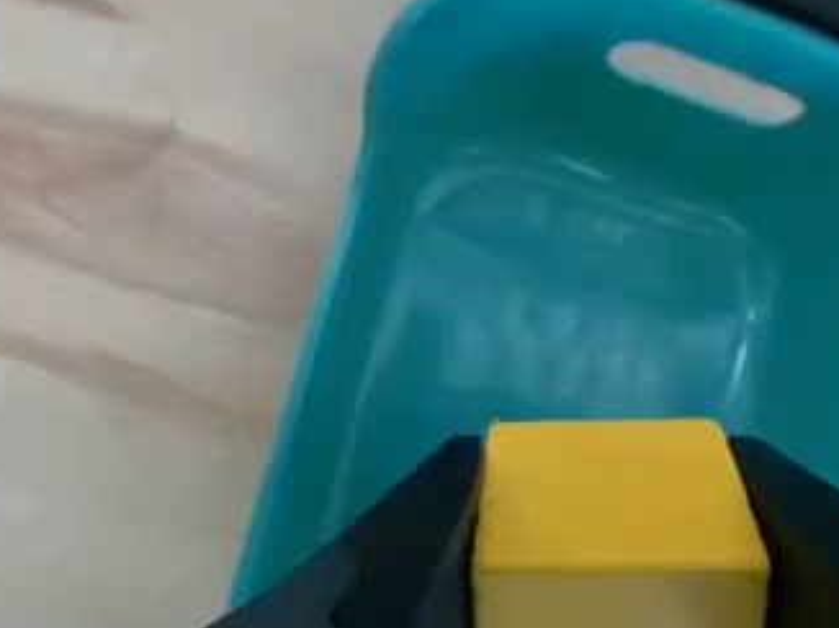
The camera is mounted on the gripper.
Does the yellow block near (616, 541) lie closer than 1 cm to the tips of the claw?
no

